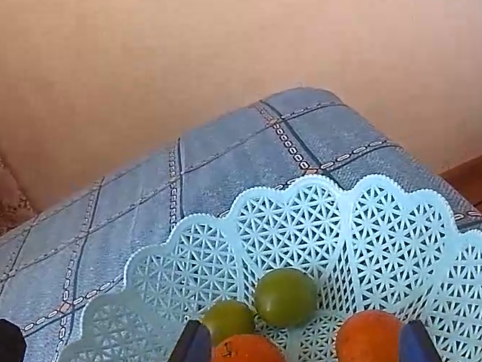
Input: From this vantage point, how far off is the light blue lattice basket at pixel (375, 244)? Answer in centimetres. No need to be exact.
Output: 24
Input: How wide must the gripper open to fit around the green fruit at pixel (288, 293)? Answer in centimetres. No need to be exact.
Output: 3
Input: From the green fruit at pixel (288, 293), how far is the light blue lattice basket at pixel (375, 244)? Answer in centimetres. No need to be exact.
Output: 6
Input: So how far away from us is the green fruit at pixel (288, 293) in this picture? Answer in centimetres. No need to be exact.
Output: 23
